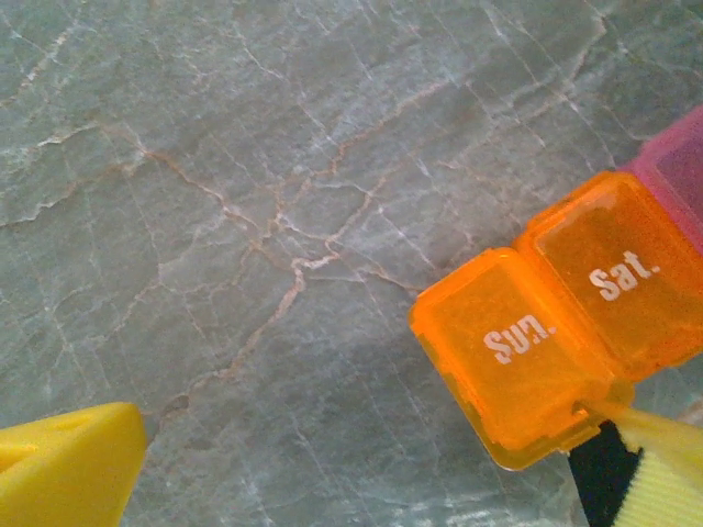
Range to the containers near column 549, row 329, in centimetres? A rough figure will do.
about 9 cm
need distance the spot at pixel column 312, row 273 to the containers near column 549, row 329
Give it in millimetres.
about 66 mm
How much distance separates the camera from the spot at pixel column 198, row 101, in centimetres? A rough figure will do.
about 14 cm
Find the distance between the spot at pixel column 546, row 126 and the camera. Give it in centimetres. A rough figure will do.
about 12 cm
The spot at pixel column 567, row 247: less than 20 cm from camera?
yes
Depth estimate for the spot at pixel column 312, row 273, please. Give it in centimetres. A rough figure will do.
about 13 cm
